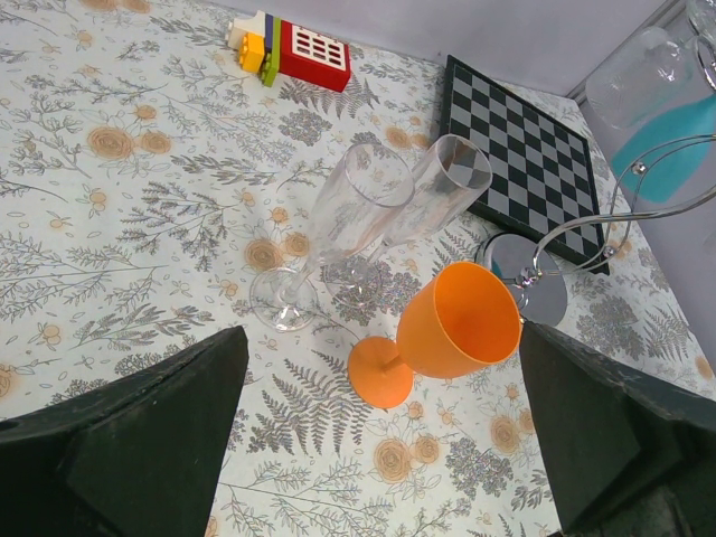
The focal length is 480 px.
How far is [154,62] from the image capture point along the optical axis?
1.810 ft

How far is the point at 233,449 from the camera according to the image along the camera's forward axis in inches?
15.80

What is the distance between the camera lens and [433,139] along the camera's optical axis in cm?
70.9

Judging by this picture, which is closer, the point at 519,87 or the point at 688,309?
the point at 688,309

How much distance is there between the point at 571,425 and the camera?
105 mm

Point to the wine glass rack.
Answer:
(542,293)

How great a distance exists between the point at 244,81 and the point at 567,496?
594mm

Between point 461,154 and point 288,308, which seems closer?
point 461,154

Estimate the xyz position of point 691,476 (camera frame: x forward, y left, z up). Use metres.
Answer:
(0.062, -0.046, -0.028)

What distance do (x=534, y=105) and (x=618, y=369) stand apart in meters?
0.91

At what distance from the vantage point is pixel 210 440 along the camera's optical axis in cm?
12.0

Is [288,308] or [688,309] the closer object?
[288,308]

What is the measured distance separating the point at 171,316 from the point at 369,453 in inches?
8.60

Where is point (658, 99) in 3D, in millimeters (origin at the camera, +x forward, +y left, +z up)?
(429, -281, 159)

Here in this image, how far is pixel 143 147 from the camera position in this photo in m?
0.50

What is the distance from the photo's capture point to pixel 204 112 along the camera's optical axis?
54.9cm

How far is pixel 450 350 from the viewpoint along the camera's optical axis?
0.34 meters

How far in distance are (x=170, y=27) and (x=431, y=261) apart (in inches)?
16.46
